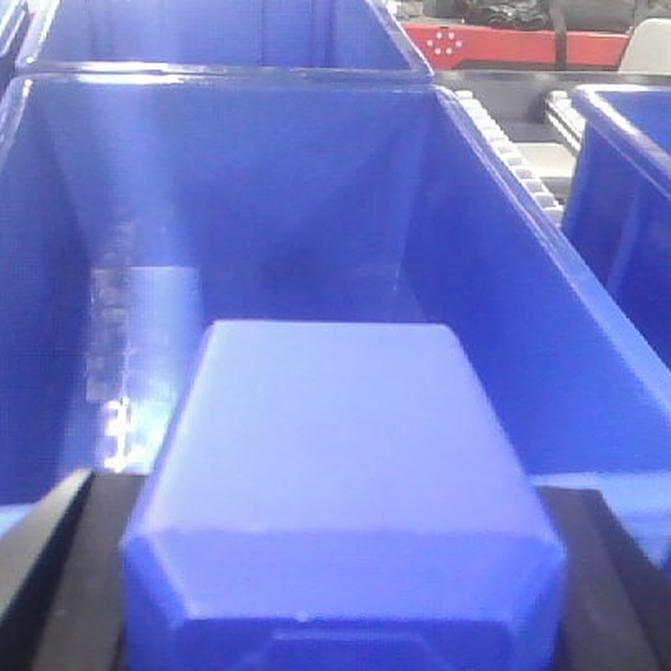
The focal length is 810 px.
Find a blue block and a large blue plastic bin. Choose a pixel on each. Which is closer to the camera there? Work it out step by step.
Blue block: at (338, 539), depth ~ 7.4 cm
Large blue plastic bin: at (199, 37), depth ~ 102.5 cm
Depths: 7.4 < 102.5
Closer: blue block
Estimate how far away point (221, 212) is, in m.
0.684
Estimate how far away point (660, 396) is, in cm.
34.9
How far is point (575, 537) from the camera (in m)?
0.098
